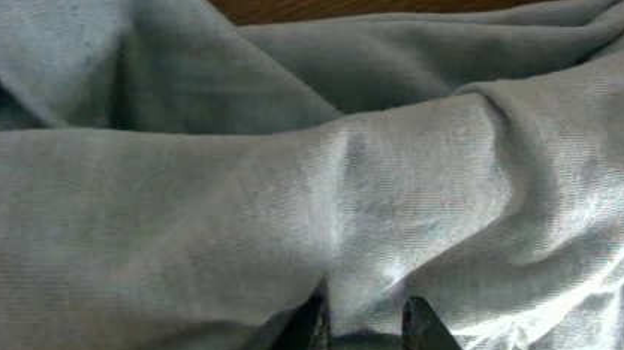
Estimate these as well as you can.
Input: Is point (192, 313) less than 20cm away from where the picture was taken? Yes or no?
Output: yes
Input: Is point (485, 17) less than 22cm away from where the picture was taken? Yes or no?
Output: yes
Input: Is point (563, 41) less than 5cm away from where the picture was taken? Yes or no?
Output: no
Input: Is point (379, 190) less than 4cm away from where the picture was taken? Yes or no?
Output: no
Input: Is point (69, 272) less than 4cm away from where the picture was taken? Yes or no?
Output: no
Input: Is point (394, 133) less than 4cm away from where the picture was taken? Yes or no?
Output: no
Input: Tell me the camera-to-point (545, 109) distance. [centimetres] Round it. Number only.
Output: 10
